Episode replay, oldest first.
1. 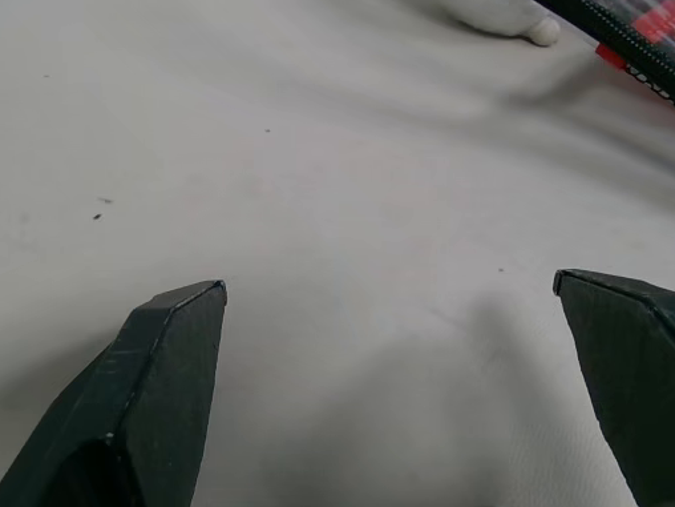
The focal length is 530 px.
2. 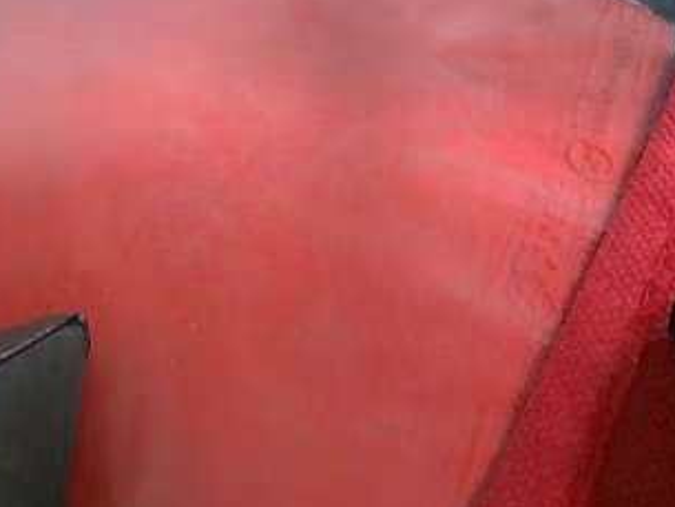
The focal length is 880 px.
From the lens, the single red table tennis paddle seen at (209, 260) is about 0.12 meters away.
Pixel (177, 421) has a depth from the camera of 0.10 meters.
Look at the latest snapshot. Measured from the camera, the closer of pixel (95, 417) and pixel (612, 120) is pixel (95, 417).
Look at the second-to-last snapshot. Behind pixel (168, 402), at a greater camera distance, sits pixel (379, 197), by 0.09 meters.
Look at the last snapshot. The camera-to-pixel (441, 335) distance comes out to 0.11 meters.
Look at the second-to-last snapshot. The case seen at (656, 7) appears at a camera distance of 0.17 meters.
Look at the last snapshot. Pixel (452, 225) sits 0.12 meters from the camera.
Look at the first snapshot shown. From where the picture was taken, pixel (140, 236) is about 0.14 meters away.
